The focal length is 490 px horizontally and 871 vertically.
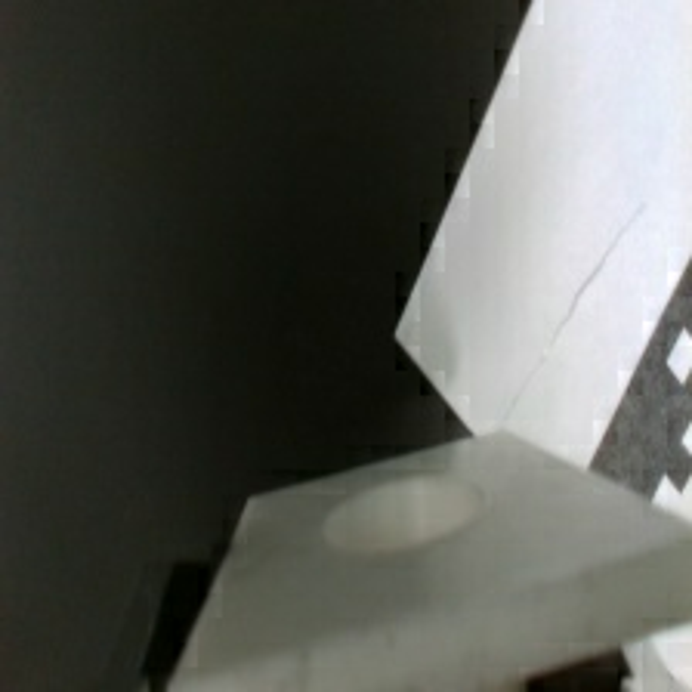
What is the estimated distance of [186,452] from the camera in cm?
11.7

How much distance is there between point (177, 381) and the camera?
0.114 metres

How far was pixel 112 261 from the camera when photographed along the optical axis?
108 mm

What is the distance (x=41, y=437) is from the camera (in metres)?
0.113

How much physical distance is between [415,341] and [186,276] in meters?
0.053

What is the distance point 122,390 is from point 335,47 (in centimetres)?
6.5

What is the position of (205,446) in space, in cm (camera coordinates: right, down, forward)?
(-3.5, 1.4, 11.7)

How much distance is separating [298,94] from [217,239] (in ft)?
0.084

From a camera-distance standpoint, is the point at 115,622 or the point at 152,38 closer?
the point at 152,38

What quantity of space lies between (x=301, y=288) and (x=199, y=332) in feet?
0.079

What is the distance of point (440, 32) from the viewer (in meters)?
0.105

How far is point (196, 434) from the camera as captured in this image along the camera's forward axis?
0.116 metres

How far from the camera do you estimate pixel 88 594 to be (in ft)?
0.395

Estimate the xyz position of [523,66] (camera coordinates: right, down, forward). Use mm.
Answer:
(38, -34, 108)

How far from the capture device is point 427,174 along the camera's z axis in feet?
0.361

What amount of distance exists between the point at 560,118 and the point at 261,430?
3.15 inches

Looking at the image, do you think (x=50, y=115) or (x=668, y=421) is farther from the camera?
(x=668, y=421)

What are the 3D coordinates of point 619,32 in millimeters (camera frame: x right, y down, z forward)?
(59, -38, 108)

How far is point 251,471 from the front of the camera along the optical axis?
0.389ft
